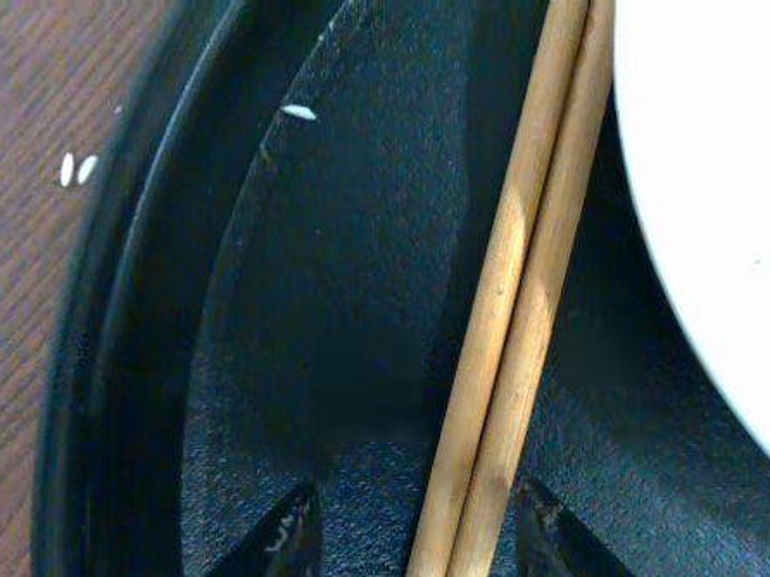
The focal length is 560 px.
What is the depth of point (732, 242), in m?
0.098
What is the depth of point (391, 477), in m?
0.108
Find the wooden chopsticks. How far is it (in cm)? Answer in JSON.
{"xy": [517, 329], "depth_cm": 10.1}
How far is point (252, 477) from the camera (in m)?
0.109
